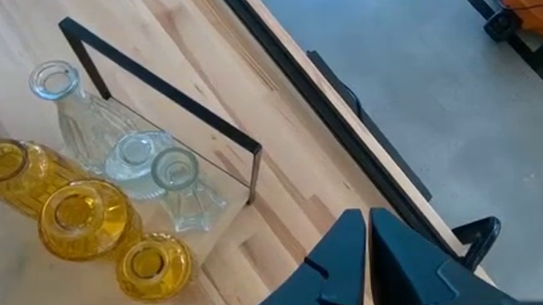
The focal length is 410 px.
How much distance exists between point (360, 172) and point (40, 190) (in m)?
0.35

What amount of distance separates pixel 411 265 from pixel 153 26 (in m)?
0.58

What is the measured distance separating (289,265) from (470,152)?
4.151 ft

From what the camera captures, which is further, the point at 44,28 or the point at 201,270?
the point at 44,28

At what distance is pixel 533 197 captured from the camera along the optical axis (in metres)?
1.45

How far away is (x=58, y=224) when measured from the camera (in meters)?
0.35

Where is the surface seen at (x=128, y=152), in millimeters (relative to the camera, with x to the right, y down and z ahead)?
(-129, 0, 394)

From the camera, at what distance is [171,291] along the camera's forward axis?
14.03 inches

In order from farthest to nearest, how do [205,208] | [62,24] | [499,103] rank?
1. [499,103]
2. [205,208]
3. [62,24]

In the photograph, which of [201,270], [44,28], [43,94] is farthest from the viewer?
[44,28]

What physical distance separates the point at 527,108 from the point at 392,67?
23.75 inches

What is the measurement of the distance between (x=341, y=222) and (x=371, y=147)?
1.494 ft

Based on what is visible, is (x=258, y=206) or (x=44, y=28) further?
(x=44, y=28)

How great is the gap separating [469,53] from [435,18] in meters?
0.21

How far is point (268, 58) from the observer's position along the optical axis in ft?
1.90

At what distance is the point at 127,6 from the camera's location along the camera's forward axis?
59.2 cm

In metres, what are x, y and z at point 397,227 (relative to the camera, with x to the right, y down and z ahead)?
(0.028, 0.017, 0.088)

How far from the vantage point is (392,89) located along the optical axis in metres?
1.57

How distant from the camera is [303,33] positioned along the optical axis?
1.63 m

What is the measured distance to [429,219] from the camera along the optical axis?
19.78 inches

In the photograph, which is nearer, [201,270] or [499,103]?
[201,270]

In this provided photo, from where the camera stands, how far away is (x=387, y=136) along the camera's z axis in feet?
4.91

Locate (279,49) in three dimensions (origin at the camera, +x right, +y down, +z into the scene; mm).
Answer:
(13, -144, 572)
